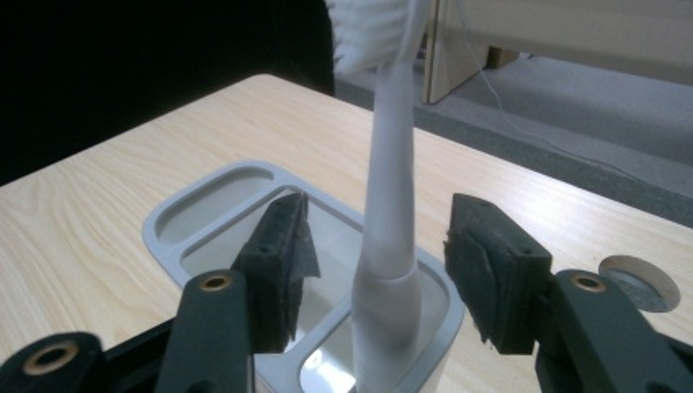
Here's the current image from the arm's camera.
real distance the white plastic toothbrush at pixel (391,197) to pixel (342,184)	285 mm.
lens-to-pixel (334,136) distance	434 mm.
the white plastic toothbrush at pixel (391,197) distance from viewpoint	84 mm.
